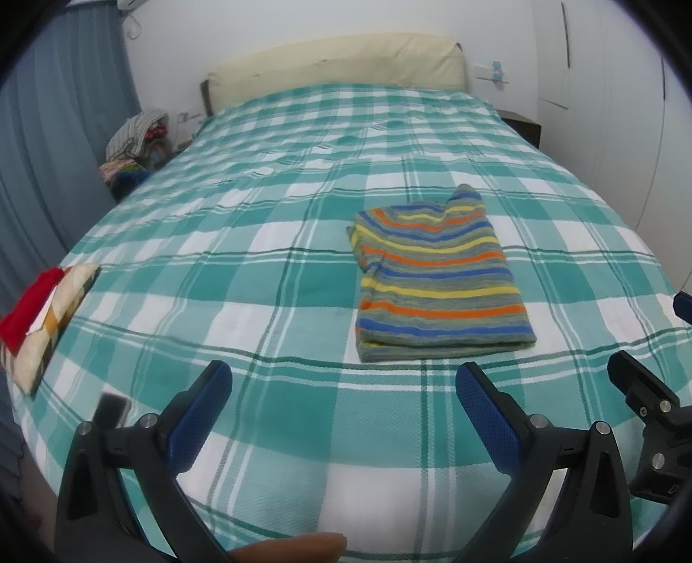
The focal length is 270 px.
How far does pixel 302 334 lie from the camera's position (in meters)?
0.285

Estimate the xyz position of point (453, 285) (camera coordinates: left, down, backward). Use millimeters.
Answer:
(-119, -1, -270)

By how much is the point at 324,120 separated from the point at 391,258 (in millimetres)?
1081

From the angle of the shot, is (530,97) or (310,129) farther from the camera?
(530,97)

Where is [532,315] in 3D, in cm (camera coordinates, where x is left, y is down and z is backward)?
(-22.0, 3.3, -25.1)

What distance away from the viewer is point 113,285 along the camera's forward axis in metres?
0.417

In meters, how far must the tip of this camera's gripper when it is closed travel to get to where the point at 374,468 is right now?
0.123

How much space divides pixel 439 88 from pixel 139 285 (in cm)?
167.4

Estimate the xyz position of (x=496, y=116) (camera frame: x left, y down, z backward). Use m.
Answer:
(-0.758, -0.832, -0.958)

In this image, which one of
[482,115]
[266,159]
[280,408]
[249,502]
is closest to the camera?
[249,502]

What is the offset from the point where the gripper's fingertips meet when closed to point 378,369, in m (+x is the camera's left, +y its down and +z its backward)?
(-0.034, 0.043, -0.112)

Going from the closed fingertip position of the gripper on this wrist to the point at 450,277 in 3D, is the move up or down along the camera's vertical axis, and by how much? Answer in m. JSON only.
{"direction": "up", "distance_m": 0.045}

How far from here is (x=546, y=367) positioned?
0.207 meters

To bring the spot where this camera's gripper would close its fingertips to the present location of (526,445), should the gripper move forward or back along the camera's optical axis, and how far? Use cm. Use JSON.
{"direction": "back", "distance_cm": 7.6}

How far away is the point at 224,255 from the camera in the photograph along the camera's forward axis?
1.331ft

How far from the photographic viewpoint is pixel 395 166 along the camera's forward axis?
56.0cm

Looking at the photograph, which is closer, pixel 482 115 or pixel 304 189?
pixel 304 189

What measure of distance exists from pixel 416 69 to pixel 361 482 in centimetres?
174.1

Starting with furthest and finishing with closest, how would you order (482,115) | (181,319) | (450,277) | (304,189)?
(482,115) → (304,189) → (181,319) → (450,277)

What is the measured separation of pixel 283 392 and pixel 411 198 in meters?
0.371

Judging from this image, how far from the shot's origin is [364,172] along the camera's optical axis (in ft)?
1.822

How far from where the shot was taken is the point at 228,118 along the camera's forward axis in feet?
4.240

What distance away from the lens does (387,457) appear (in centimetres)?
18.1

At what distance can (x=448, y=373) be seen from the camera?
0.743 feet

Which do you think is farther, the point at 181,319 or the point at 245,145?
the point at 245,145

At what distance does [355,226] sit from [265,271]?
5.75 inches

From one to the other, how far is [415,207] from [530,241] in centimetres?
19.2
